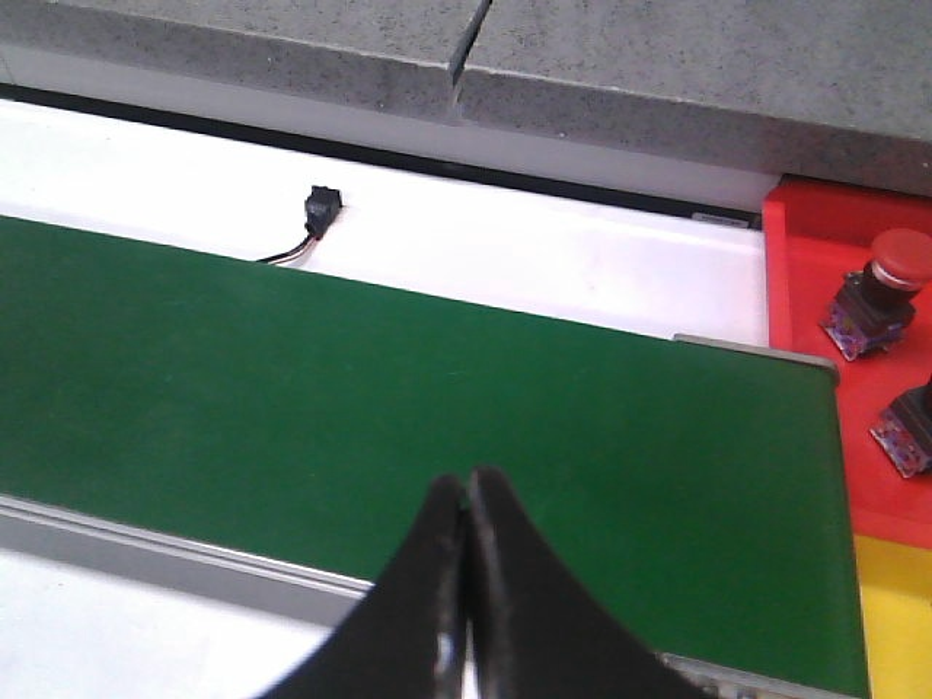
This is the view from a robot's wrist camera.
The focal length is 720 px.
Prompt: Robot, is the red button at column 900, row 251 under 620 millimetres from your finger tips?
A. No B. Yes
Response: B.

